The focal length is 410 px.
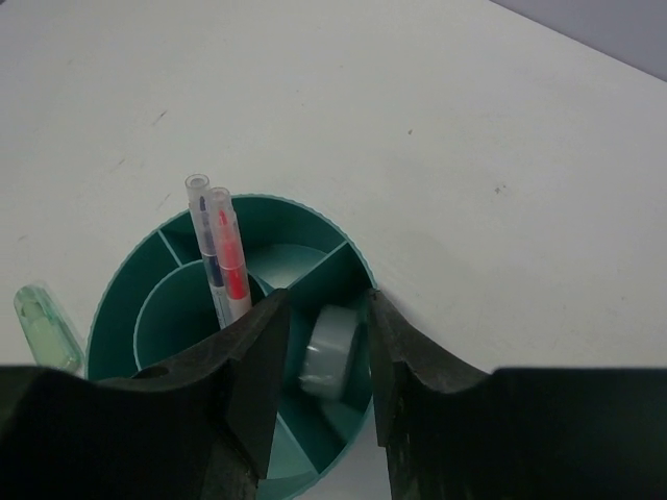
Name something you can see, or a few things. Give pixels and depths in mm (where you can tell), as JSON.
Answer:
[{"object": "organiser", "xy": [125, 297], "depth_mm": 220}, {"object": "tape ring", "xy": [331, 351]}]

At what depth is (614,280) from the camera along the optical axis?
0.851 ft

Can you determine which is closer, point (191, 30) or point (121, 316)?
point (121, 316)

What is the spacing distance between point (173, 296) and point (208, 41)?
0.308m

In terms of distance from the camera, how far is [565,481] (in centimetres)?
2.8

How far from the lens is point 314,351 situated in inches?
7.72

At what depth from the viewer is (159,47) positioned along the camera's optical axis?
0.402m

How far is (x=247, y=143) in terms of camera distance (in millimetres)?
344

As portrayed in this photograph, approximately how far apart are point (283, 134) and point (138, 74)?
17.6 centimetres

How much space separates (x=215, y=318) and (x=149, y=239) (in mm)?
55

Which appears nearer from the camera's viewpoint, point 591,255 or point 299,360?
point 299,360

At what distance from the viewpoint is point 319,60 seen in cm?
36.1

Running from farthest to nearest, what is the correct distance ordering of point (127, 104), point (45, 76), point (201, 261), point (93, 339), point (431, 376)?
point (45, 76) > point (127, 104) > point (93, 339) > point (201, 261) > point (431, 376)

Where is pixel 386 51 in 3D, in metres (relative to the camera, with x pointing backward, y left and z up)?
(-0.352, -0.038, 0.169)

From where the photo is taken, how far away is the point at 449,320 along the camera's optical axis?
26.8 centimetres

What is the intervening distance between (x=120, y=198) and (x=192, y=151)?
0.239 feet

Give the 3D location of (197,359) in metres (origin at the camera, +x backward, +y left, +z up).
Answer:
(-0.083, 0.030, -0.023)

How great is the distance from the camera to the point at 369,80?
344mm
